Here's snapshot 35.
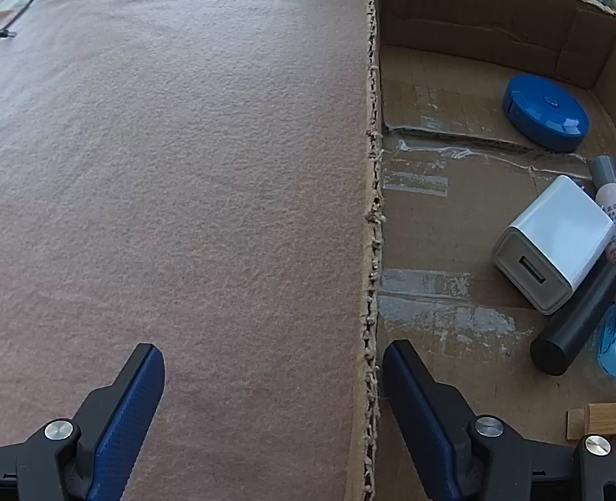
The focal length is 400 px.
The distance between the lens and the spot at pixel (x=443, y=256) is 145 mm.
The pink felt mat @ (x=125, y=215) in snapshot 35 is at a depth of 156 mm.
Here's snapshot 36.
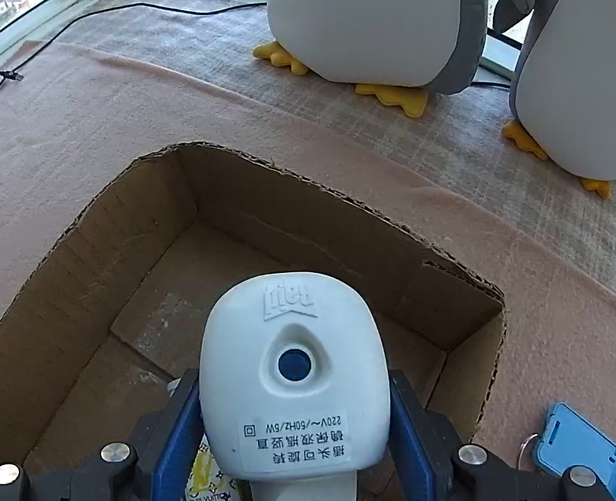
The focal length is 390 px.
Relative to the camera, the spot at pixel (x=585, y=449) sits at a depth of 146 mm.
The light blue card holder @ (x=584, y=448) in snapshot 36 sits 146 mm from the camera.
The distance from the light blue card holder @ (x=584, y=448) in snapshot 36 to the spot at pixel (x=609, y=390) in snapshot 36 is 44 mm.
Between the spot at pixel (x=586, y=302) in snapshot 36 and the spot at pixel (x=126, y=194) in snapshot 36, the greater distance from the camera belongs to the spot at pixel (x=586, y=302) in snapshot 36.
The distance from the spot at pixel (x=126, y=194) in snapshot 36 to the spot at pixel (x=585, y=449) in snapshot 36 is 263 mm.
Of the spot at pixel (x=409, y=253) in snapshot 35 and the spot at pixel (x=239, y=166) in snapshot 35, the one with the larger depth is the spot at pixel (x=239, y=166) in snapshot 35.
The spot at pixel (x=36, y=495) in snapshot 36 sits 55 mm from the camera.
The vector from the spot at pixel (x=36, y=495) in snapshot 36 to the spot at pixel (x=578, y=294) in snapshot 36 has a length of 268 mm.
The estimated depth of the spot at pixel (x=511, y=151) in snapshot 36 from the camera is 258 mm.
